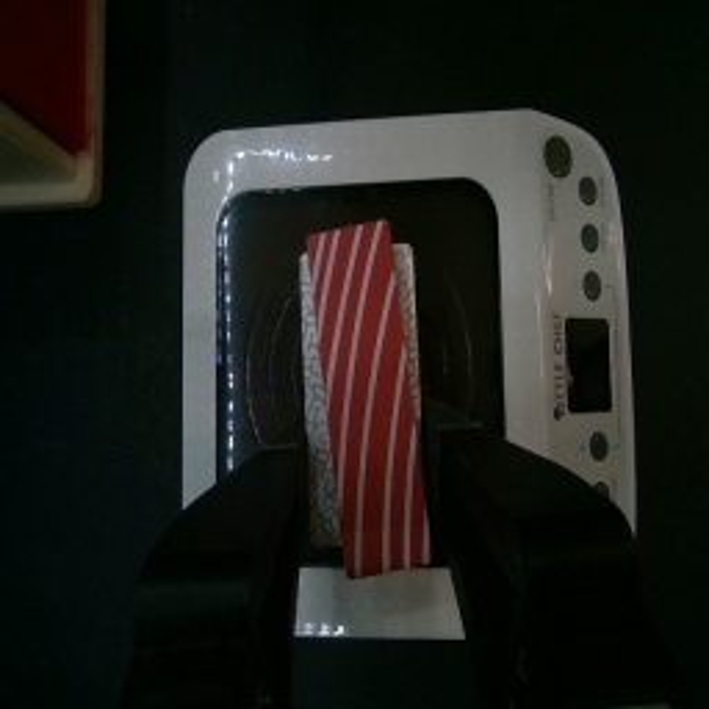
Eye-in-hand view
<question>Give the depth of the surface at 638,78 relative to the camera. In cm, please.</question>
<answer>16.5 cm.</answer>
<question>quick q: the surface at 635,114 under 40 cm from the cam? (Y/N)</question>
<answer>Y.</answer>
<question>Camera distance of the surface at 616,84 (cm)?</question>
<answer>16.6 cm.</answer>
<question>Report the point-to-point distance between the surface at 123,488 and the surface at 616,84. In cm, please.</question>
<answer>22.8 cm.</answer>
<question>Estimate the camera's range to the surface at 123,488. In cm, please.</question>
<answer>17.4 cm.</answer>
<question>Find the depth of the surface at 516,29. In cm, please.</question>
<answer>16.9 cm.</answer>
